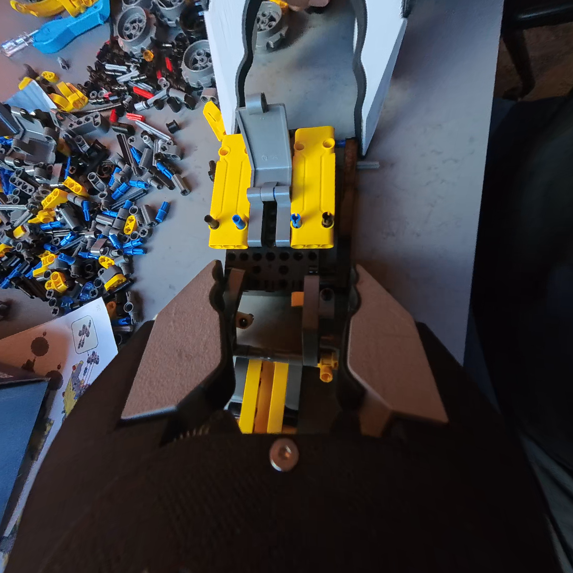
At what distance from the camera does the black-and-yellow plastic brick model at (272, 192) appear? Roughly 0.127 meters
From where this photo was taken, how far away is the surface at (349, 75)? Roughly 0.183 meters
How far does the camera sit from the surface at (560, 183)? Roughly 0.159 meters
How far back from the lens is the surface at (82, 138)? Roughly 0.202 meters
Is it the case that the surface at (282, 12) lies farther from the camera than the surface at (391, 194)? Yes
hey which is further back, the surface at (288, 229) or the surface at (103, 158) The surface at (103, 158)
